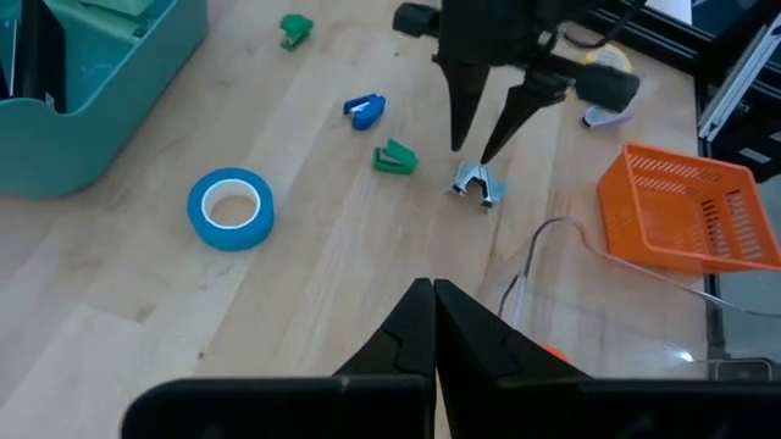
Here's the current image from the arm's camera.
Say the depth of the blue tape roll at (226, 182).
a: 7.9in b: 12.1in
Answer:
b
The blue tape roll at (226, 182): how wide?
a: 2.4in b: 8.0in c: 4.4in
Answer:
a
